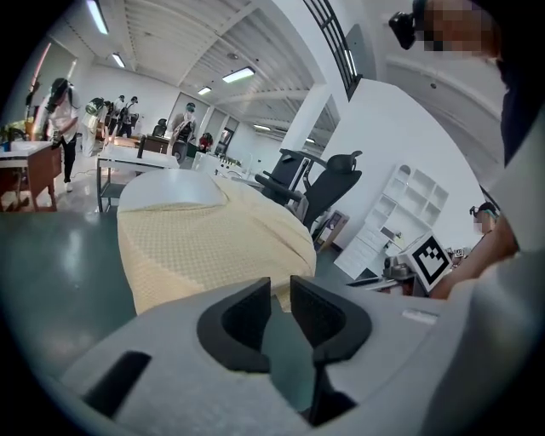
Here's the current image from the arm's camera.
Give me the depth of the spot at pixel x=350, y=209. Give it in inches. Number only. 81.3
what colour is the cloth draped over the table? it's a pale yellow, kind of cream colour.
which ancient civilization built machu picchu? machu picchu was built by the inca.
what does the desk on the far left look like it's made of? brown wood
The table at x=166, y=190 is less than 20 inches from camera, true? yes
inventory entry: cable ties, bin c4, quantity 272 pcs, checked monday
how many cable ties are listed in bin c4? there are 272 pcs of cable ties listed.
Determine whether the spot at pixel x=204, y=202 is positioned at a distance of less than 20 inches from the camera. yes
Looking at this photo, is the spot at pixel x=156, y=223 farther from the camera than the spot at pixel x=298, y=256? no
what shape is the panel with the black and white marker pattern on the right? square
